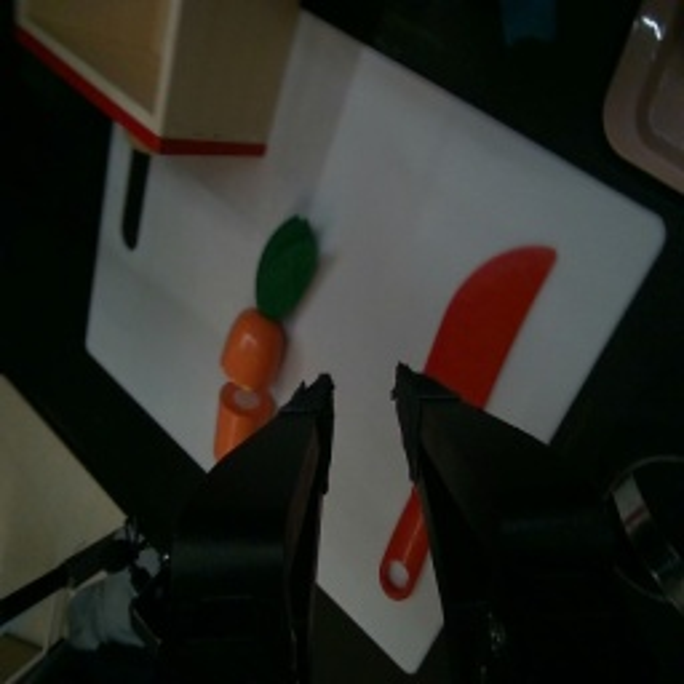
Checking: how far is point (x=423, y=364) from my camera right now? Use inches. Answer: 8.9 inches
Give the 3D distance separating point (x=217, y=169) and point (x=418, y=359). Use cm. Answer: 15.0 centimeters
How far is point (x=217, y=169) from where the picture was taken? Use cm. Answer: 25.9 centimeters
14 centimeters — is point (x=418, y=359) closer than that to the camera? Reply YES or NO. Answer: NO
